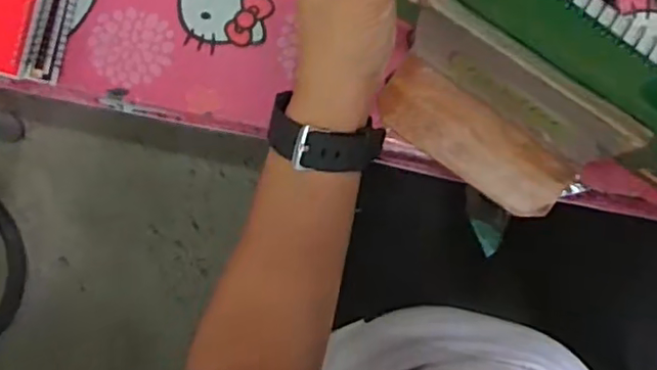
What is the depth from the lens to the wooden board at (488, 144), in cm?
46.2
